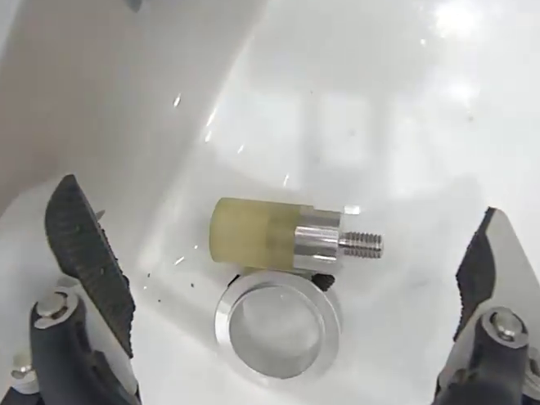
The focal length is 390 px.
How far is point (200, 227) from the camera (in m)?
0.170
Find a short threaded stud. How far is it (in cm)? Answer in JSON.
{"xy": [286, 237], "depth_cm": 15.3}
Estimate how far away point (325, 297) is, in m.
0.162
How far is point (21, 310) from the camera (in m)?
0.076
